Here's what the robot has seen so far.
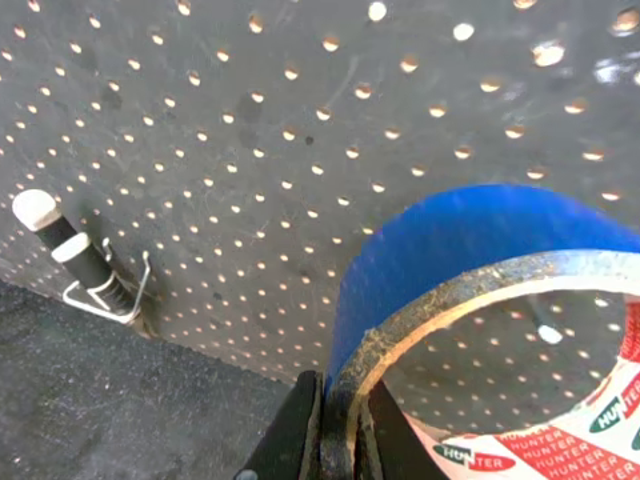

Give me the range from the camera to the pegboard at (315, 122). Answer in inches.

6.4

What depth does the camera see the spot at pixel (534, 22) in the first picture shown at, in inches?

4.7

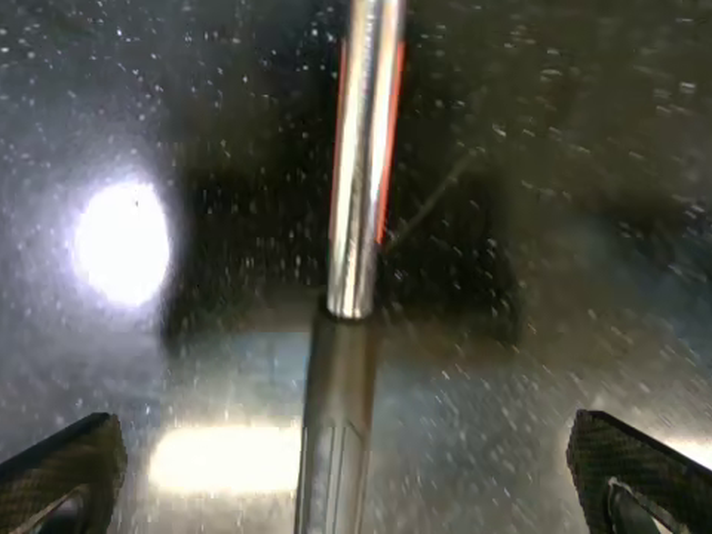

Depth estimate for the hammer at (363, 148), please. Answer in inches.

4.1

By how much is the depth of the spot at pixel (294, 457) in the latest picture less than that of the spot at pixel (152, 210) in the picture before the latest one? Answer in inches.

4.0

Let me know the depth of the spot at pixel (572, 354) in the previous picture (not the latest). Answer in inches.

7.8

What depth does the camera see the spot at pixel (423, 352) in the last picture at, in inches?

4.9

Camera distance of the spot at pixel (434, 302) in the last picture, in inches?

4.7

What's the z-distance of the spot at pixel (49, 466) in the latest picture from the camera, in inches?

2.9

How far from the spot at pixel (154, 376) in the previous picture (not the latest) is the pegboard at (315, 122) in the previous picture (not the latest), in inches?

10.6

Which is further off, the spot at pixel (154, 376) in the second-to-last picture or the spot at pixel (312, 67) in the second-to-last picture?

spot at pixel (154, 376) in the second-to-last picture

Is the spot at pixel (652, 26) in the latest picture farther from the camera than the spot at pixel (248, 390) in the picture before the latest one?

No.

